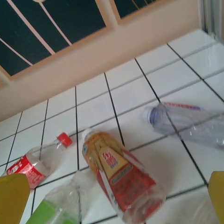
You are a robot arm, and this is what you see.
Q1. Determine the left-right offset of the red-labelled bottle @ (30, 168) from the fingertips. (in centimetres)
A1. 15.6 cm to the left

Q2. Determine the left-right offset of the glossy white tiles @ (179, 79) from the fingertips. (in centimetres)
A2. 14.4 cm to the right

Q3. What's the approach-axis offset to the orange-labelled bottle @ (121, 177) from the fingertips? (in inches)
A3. 4.3 in

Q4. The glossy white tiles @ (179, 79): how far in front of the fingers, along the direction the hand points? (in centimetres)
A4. 33.6 cm

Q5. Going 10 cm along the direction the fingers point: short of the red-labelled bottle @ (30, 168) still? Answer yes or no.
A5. yes

